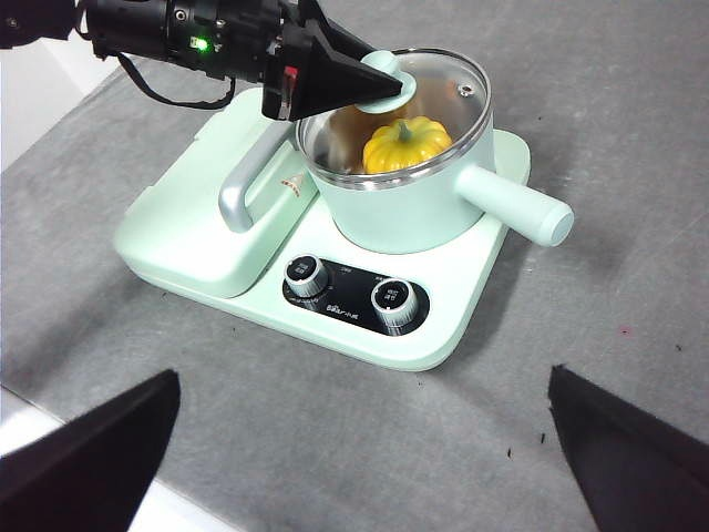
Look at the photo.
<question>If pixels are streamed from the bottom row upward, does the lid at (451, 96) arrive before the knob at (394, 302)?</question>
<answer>no</answer>
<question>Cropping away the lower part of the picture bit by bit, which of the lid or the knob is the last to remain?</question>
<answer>the lid</answer>
